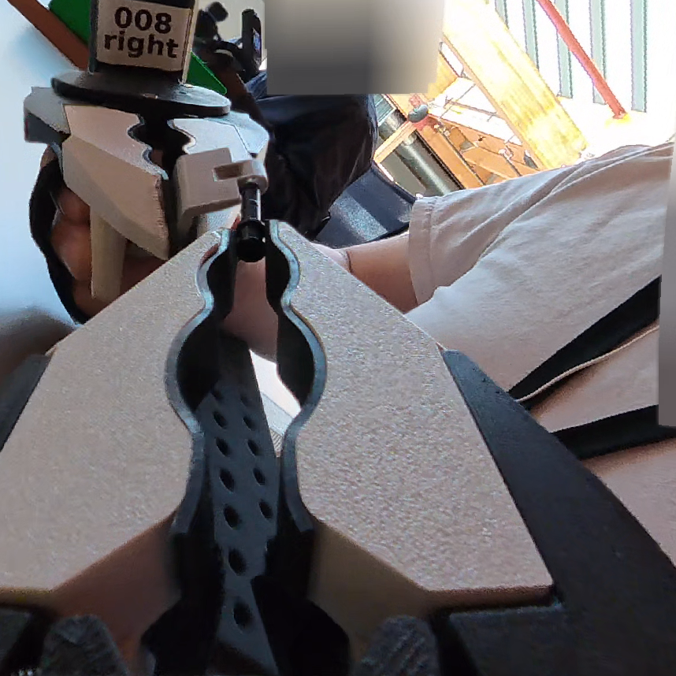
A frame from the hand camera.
> depth check: the small black pin at 248,243 vs the surface at 306,555, which is farther
Use a full sentence.
Between the surface at 306,555 and the small black pin at 248,243, the one that lies farther from the camera is the small black pin at 248,243.
> How far is the surface at 603,374 from me, looking through this camera (centimeters)? Roughly is fine. Use a full sentence.
From the viewpoint of this photo, the surface at 603,374 is 31cm away.
> how far away is the surface at 429,220 from the camera in this shot
Measure in centimeters. Roughly is fine. Use a full sentence.
In camera coordinates, the surface at 429,220 has a depth of 45cm.
> Camera-to-surface at 50,139 range (centimeters)? Roughly is fine. Use a full sentence.
The range from the camera to the surface at 50,139 is 19cm.
> I'd like to know the distance between the small black pin at 248,243 and the surface at 209,92. Measure in centimeters. Roughly is fine. Use a full sentence.
The segment joining the small black pin at 248,243 and the surface at 209,92 has a length of 16cm.
